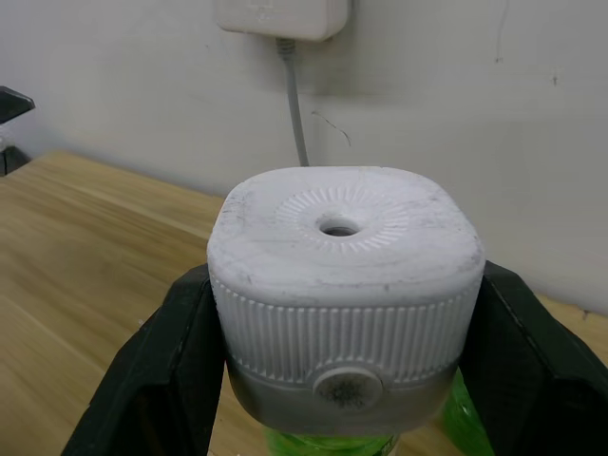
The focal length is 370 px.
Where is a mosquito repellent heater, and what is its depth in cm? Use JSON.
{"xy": [343, 294], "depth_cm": 6.1}
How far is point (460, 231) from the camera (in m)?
0.074
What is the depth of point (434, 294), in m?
0.063
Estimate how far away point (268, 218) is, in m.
0.081
